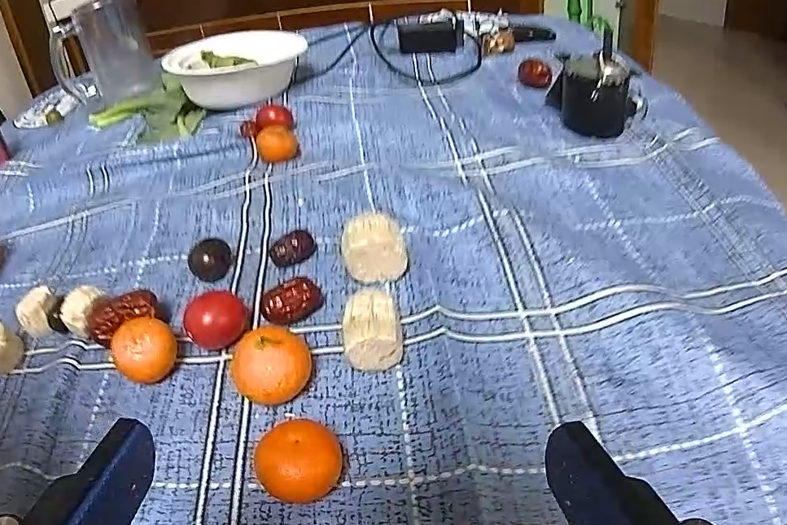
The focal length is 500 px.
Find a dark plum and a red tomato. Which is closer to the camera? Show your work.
Dark plum: at (211, 259), depth ~ 28.6 cm
Red tomato: at (215, 318), depth ~ 24.1 cm
Depths: 24.1 < 28.6
Closer to the camera: red tomato
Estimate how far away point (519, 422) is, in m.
0.199
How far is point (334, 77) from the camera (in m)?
0.502
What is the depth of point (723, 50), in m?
2.600
